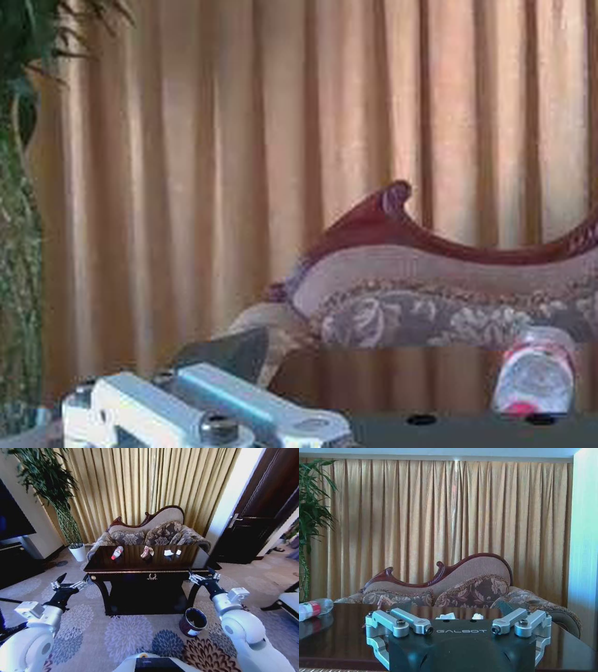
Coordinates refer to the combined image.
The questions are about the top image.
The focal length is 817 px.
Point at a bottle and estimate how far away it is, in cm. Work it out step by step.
Pixel: (535, 372)
Edges: (499, 371), (576, 371)
Span in pixels = 576 - 499 = 77 px
Real span ≈ 6.7 cm
Distance = focal length × real span / span in pixels = 817 × 6.7 / 77 = 71.1 cm
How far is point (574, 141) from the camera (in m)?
2.588
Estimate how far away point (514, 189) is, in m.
2.623
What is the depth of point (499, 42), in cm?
259.0
